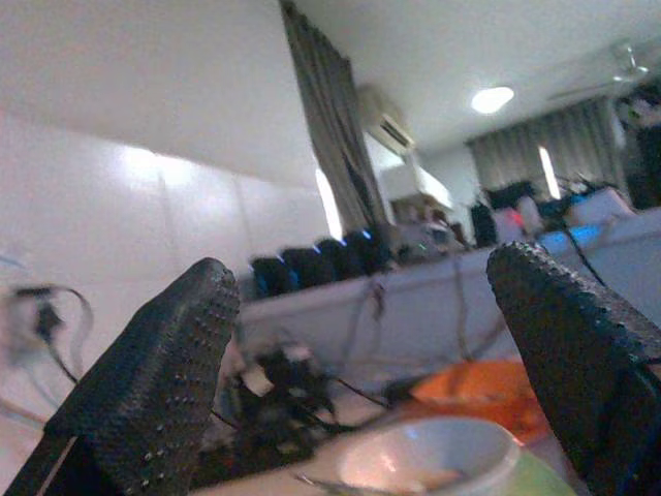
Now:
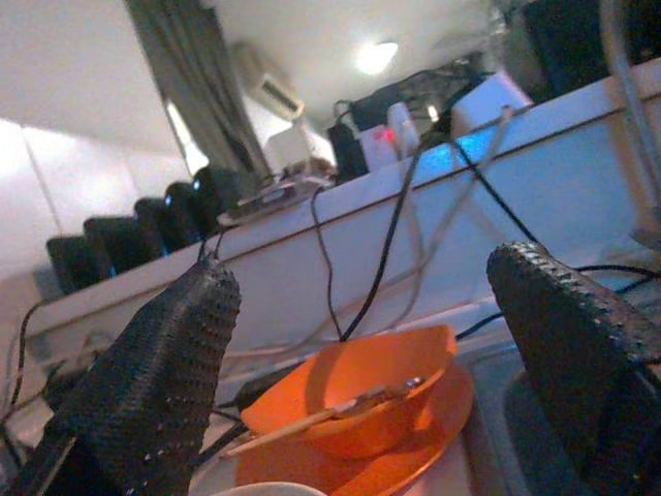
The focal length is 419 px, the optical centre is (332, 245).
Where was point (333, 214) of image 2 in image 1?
[470, 270]
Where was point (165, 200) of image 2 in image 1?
[342, 243]
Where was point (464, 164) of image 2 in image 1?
[574, 250]
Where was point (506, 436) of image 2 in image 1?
hidden
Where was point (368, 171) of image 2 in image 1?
[498, 242]
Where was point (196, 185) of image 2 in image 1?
[368, 236]
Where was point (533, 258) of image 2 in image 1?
on the gripper
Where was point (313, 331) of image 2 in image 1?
[444, 351]
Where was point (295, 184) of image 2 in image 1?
[448, 249]
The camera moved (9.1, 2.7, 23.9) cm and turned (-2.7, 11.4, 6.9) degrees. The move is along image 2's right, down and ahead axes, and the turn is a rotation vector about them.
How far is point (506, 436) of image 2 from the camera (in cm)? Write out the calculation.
Match in image 1: hidden, so can't triangulate
Depth: about 29.5 cm
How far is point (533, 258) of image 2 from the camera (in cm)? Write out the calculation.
Match in image 1: it moves with the camera, so can't triangulate
Depth: about 8.9 cm
